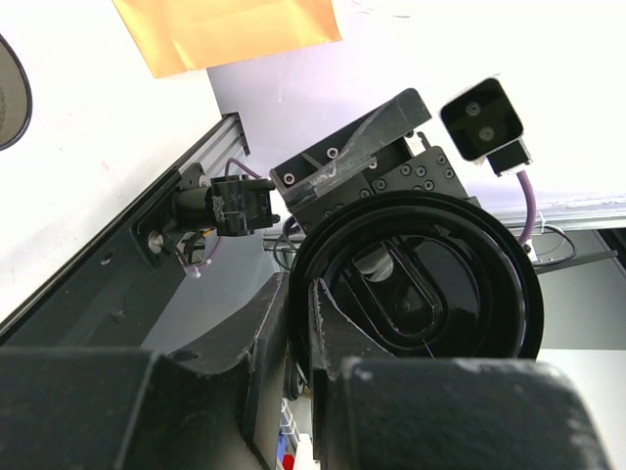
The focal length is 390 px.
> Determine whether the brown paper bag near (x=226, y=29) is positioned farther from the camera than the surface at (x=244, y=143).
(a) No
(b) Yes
(a)
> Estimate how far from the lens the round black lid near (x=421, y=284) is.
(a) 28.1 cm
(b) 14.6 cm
(b)
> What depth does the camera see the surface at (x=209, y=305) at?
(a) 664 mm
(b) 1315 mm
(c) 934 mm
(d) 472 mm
(a)
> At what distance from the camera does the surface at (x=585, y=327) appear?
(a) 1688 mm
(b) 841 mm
(a)
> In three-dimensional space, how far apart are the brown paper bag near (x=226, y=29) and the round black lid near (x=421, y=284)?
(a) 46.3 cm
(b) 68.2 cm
(a)
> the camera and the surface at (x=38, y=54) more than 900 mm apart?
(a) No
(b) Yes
(a)
